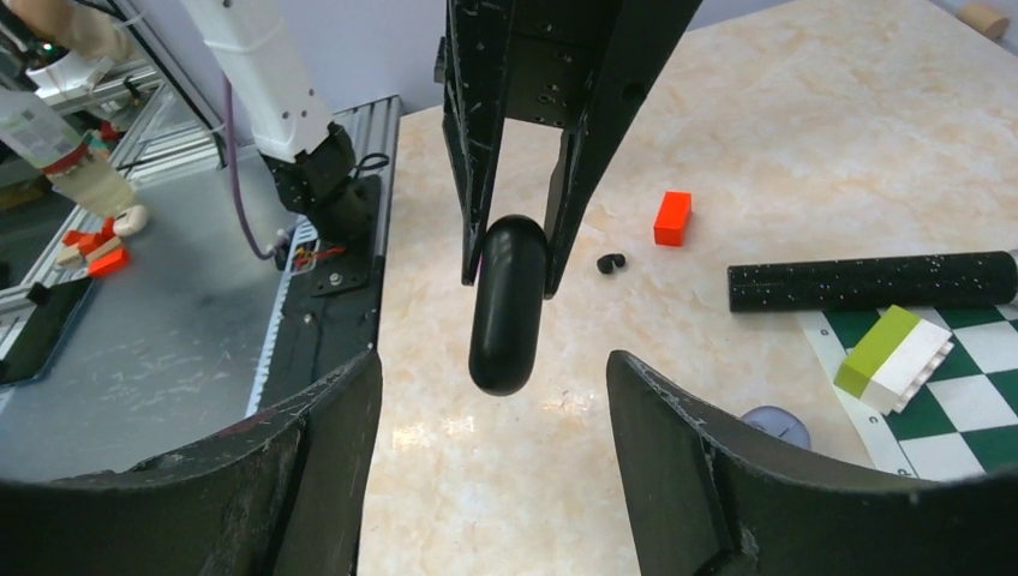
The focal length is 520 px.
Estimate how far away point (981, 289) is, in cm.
36.3
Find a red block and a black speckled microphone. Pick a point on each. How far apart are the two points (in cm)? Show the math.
Red block: pixel (676, 204), depth: about 49.8 cm
Black speckled microphone: pixel (952, 281), depth: about 36.8 cm
Gap in the image plane: about 17.5 cm
Depth gap = 49.8 - 36.8 = 13.0 cm
Total distance = sqrt(gap in the image plane^2 + depth gap^2) = sqrt(17.5^2 + 13.0^2) = 21.8 cm
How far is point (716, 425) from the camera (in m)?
0.091
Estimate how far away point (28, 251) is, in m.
2.351
